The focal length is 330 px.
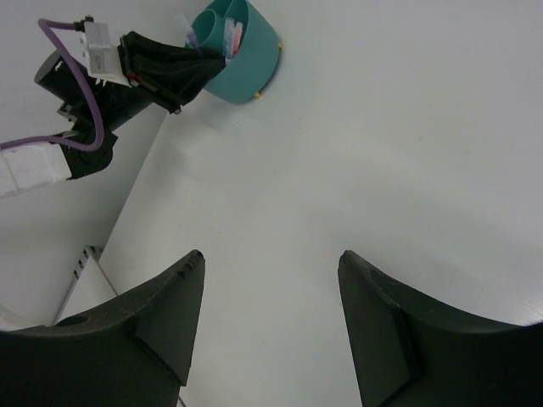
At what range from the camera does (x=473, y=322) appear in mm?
70

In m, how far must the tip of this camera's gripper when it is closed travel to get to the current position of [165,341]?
0.06

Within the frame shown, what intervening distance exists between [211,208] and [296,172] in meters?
0.18

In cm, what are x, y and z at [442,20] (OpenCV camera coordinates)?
(20.3, -22.5, 40.1)

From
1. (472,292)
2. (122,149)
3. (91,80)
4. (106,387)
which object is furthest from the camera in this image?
(122,149)

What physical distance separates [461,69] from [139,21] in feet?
2.06

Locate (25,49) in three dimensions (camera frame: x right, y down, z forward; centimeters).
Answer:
(-44.7, -27.9, 58.9)

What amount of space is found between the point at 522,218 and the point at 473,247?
0.05 meters

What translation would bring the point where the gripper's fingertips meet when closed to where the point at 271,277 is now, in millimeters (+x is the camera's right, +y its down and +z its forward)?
(-5, 79, 326)

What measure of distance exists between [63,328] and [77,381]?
0.052 ft

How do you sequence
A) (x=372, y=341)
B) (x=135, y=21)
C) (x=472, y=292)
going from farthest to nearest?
(x=135, y=21) > (x=472, y=292) > (x=372, y=341)

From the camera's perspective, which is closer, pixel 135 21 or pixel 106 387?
pixel 106 387

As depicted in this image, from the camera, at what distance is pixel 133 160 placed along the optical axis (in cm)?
81.4

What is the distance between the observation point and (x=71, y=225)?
78.5 cm

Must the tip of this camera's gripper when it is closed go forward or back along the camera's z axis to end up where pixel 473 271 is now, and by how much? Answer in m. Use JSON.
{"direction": "forward", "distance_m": 0.182}

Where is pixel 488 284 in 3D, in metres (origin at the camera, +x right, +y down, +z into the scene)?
(0.206, 0.076, 0.321)

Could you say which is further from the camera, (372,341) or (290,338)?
(290,338)

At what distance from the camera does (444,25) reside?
398 mm

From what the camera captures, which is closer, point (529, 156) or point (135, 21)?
point (529, 156)

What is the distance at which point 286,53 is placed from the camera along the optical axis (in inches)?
21.49

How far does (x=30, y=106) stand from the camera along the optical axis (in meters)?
0.63

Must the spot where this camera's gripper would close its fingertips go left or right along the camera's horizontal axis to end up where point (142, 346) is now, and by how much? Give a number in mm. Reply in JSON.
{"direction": "left", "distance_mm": 30}

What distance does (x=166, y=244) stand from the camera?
0.63 meters

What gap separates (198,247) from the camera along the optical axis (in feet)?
1.90

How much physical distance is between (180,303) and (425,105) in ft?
1.26

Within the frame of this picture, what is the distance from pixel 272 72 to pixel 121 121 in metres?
0.25

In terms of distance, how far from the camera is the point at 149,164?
725 millimetres
